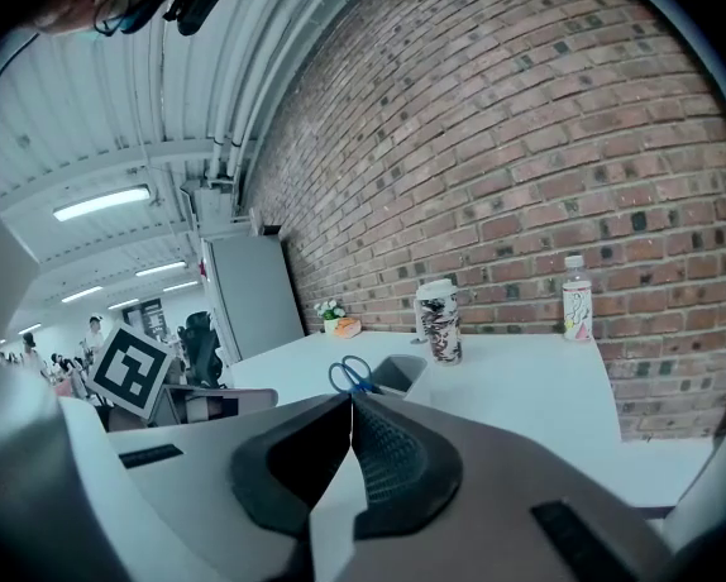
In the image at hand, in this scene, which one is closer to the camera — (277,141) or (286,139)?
(286,139)

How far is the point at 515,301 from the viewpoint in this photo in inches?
17.46

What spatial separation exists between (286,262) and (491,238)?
4.734ft

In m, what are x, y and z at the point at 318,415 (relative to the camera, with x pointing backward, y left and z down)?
(-0.075, 0.020, 0.056)

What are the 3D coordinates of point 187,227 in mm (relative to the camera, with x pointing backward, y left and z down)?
(-2609, 3146, -1196)

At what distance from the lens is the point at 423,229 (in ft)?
1.974

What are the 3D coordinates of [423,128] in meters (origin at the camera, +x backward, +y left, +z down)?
(-0.497, -0.196, -0.519)

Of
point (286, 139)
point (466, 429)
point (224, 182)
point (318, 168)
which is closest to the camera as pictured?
point (466, 429)

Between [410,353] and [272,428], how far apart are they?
0.514 meters

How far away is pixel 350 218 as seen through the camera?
0.835m

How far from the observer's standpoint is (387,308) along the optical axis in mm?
796

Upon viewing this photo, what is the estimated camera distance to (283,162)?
1.191 m

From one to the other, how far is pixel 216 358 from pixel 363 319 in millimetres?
1877

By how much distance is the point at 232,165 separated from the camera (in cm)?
148.7

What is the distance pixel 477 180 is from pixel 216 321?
1.811 meters

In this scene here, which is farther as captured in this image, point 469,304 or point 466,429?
point 469,304

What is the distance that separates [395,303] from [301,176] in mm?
961

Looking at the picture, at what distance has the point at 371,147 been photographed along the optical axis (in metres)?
0.656

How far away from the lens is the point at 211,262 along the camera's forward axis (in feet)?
3.318

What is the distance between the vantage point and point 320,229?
1.032 meters

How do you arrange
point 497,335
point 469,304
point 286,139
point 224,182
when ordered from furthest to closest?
point 224,182 → point 286,139 → point 469,304 → point 497,335

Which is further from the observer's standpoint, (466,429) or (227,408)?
(227,408)

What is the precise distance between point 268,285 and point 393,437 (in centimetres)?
136.6
